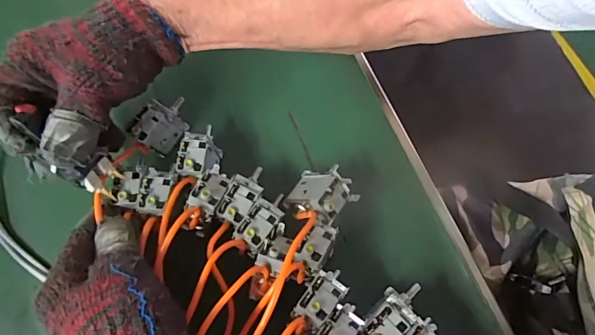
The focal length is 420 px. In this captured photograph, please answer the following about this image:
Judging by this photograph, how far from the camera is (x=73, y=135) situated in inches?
11.87

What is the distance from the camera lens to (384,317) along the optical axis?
0.982 feet

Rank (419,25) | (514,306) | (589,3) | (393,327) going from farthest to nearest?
(514,306) > (419,25) > (393,327) > (589,3)

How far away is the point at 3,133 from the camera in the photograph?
0.302m

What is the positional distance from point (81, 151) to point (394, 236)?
0.856 feet

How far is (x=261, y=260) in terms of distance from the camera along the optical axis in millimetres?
314

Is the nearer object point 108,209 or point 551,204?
point 108,209

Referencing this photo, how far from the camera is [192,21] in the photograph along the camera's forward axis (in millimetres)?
322

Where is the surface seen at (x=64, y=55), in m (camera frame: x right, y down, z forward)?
(-0.160, -0.077, 0.293)

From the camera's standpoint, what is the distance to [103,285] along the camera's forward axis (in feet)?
0.881

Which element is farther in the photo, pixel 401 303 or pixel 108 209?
pixel 108 209

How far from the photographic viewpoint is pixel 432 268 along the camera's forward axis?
1.172ft

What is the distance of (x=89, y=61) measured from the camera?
0.292 metres

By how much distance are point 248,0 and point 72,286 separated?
0.771 ft

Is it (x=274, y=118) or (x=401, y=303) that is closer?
(x=401, y=303)

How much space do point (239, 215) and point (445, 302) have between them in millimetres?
185

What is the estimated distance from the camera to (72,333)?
26.1 cm

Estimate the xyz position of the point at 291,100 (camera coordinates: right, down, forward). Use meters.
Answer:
(-0.006, -0.067, 0.421)

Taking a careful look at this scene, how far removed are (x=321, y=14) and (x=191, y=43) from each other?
0.105 meters

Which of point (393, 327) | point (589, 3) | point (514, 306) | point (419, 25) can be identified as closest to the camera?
point (589, 3)

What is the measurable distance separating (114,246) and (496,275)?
323mm

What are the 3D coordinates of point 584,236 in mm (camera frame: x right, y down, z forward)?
(185, 44, 264)

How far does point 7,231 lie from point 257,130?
0.244 metres
